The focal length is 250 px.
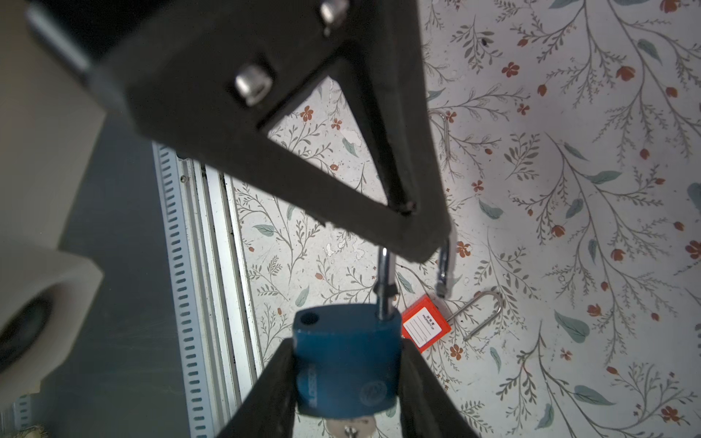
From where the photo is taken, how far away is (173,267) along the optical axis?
37.0cm

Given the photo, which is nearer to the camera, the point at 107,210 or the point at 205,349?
the point at 205,349

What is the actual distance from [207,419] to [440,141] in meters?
0.461

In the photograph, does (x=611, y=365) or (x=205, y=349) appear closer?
(x=611, y=365)

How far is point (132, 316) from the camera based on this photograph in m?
0.382

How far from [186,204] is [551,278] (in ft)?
1.557

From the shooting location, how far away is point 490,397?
25.8cm

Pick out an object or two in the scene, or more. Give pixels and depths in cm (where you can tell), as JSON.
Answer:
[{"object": "silver key", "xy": [349, 426]}, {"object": "blue padlock", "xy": [349, 371], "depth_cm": 8.2}]

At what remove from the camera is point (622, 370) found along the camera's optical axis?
23.3 centimetres

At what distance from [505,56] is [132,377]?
25.77 inches

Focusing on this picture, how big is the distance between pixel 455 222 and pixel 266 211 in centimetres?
24.3

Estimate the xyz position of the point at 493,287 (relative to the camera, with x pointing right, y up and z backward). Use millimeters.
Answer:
(157, -76, -265)

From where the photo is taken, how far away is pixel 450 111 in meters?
0.291

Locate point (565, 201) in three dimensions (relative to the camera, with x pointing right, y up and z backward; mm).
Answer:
(226, 10, -255)

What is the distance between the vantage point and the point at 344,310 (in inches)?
3.50

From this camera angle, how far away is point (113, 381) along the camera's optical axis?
381mm

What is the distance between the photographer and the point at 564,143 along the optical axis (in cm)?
26.0

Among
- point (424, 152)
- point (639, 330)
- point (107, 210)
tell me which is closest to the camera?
point (424, 152)
